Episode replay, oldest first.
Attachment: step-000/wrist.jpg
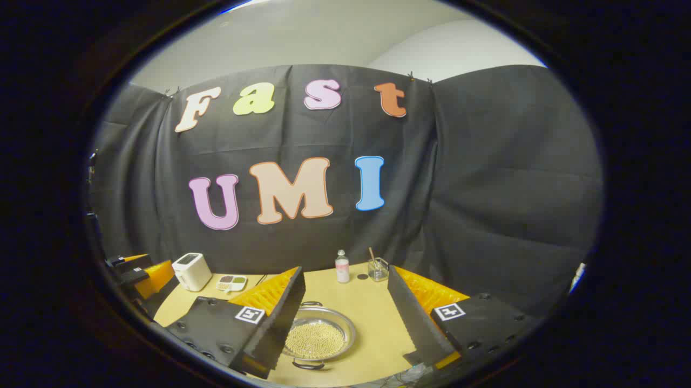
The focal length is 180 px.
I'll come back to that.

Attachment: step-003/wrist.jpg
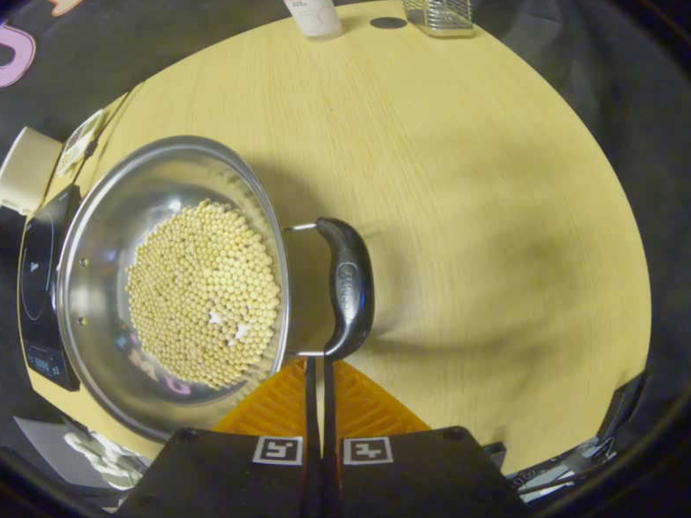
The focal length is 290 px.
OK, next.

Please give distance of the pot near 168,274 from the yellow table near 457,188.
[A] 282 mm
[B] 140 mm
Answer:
A
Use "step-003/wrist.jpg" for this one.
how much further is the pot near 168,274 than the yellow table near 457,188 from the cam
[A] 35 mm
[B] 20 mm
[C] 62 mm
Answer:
A
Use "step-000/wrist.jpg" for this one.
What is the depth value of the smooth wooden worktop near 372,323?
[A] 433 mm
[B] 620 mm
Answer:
A
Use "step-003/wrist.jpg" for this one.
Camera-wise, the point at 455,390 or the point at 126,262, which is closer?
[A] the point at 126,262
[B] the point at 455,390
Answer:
B
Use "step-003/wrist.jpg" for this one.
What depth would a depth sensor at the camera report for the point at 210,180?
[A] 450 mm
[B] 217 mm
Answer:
B
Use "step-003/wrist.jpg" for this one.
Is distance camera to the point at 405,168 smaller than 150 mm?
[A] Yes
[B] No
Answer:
B
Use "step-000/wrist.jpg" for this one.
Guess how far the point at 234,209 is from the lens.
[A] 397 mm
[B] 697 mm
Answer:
B
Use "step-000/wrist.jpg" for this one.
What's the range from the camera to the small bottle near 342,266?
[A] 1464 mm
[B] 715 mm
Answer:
B
